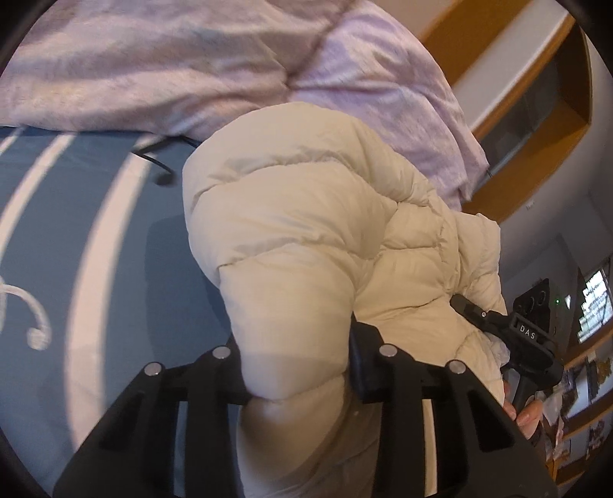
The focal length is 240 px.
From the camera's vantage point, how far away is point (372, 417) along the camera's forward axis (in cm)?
8.6

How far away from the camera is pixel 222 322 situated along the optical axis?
0.165 m

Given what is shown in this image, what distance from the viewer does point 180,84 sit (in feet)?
0.639

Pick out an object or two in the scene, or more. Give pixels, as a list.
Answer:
- crumpled lilac duvet (172,64)
- blue striped bedsheet (77,238)

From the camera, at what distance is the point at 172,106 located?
8.07 inches

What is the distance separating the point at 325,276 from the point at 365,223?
1.70 inches

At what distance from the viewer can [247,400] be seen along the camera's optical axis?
70mm

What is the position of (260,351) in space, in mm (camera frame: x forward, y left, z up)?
(76, 16, -35)

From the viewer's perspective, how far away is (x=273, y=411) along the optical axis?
7.1 centimetres

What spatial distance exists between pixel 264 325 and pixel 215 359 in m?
0.023

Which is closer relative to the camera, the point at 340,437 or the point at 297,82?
the point at 340,437

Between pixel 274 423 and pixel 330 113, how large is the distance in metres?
0.164

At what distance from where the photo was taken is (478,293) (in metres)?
0.196

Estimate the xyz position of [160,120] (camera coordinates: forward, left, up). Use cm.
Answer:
(21.7, 17.7, 16.1)

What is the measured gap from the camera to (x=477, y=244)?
0.682ft

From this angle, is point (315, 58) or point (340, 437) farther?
point (315, 58)

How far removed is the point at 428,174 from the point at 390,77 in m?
0.195

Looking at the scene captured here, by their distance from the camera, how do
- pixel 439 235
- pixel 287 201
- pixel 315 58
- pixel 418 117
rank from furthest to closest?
1. pixel 418 117
2. pixel 315 58
3. pixel 439 235
4. pixel 287 201
